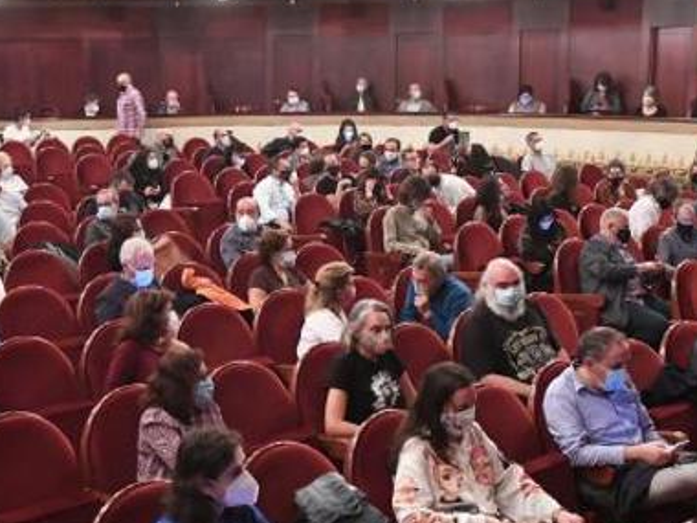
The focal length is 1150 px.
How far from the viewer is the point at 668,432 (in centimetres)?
514

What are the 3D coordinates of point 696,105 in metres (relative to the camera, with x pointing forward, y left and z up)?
(16.66, -4.80, 2.15)

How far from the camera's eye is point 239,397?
484 cm

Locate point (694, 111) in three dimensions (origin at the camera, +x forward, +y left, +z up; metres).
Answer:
(16.60, -4.76, 2.07)

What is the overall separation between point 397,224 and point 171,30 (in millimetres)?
12633

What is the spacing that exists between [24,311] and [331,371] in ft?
6.91

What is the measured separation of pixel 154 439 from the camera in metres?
4.08

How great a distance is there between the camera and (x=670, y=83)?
17.1 metres

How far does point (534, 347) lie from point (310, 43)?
1512 cm

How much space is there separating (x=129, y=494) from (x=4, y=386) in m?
1.75

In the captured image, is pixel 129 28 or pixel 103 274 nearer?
pixel 103 274

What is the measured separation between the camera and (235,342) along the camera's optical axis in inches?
236

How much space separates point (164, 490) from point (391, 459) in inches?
37.5

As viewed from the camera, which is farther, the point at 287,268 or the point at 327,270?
the point at 287,268

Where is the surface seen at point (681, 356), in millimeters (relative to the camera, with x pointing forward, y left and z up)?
(5985, -1673, -488)

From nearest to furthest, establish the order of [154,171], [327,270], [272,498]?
[272,498]
[327,270]
[154,171]

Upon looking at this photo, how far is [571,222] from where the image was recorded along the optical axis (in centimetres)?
909

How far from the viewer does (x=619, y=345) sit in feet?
15.2

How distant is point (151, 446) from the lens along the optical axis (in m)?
4.09

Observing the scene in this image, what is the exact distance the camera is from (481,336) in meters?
5.63

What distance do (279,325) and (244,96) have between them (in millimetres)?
14592

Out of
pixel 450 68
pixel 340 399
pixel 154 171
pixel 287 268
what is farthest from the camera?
pixel 450 68
